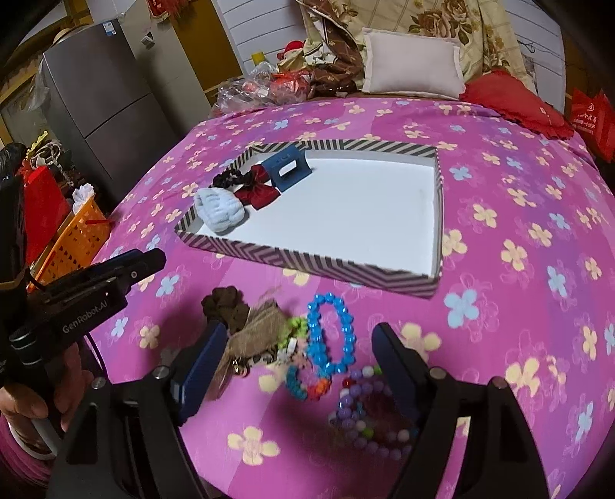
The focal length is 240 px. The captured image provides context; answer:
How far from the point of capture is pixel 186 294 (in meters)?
0.274

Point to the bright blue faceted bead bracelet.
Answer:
[331,334]

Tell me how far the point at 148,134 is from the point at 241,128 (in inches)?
35.77

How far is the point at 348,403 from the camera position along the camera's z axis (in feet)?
0.478

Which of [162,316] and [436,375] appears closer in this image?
[436,375]

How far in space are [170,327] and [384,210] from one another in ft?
0.966

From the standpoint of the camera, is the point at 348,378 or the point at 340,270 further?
the point at 340,270

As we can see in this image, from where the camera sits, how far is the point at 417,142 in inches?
13.62

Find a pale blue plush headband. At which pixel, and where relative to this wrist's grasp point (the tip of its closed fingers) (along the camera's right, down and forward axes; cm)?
(221, 211), offset (-10.1, -10.4, 16.8)

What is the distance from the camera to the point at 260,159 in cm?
42.3

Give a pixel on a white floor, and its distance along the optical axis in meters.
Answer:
[320,217], 0.285 meters

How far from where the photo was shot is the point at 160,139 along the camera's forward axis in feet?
3.792

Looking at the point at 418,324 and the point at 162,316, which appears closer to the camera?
the point at 418,324

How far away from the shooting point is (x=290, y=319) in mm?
203

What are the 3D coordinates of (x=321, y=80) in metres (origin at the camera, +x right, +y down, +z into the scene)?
(0.099, -0.711, 0.711)

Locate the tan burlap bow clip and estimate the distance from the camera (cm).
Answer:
(258, 331), 18.0 cm

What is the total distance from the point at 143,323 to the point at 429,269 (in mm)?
351

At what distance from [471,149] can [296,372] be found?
45.0 cm

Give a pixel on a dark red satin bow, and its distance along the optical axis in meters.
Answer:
(258, 188), 0.340 meters

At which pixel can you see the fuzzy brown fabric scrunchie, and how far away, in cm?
(225, 309), 22.1 cm

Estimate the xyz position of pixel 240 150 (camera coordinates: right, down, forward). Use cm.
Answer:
(-13.5, -27.1, 51.2)

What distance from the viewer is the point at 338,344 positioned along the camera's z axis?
0.189 m

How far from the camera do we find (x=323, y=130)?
426 mm
